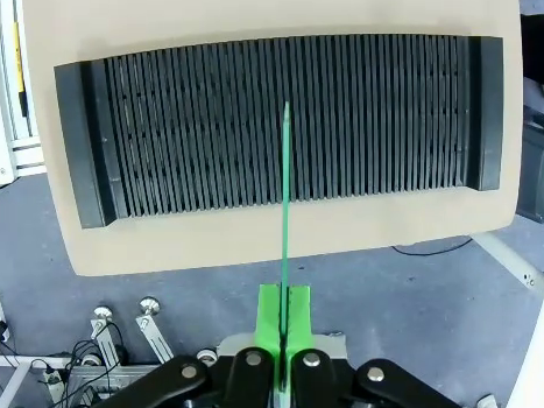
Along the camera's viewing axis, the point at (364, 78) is 427 millimetres out.
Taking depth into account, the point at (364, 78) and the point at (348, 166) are 98 millimetres apart.
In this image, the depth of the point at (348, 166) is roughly 456 millimetres.
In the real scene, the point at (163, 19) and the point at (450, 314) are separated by 1703 millimetres, point to point.
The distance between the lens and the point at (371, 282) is 1588 millimetres.
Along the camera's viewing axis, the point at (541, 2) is 1286 millimetres out.
